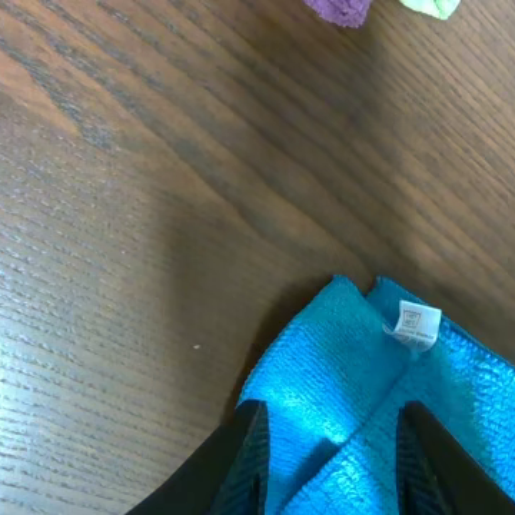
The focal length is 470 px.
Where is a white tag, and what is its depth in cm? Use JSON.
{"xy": [415, 334], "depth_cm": 20.1}
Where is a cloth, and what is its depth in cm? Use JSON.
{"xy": [335, 378], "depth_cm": 19.5}
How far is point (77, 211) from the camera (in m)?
0.17
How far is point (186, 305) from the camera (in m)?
0.19
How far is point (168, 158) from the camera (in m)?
0.18
